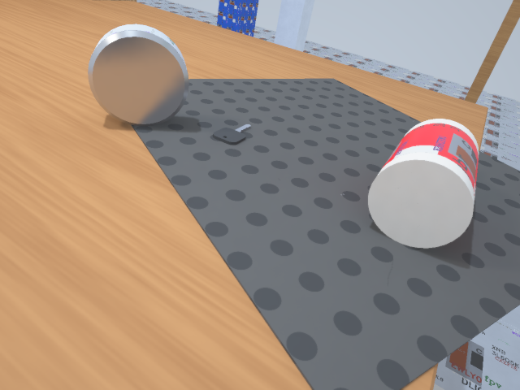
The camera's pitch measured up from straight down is 57 degrees.
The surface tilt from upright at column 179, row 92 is 0 degrees.
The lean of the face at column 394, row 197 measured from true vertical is 0 degrees.
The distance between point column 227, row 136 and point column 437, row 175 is 0.193 metres.
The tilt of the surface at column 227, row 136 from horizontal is 4 degrees.
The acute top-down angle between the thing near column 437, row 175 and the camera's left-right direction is 60 degrees.
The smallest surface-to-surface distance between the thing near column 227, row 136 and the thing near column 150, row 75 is 0.038 metres.
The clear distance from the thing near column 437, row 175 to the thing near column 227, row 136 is 0.136 metres.
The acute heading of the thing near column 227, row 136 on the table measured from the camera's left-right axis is 61 degrees.
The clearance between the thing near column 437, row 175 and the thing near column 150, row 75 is 0.187 metres.
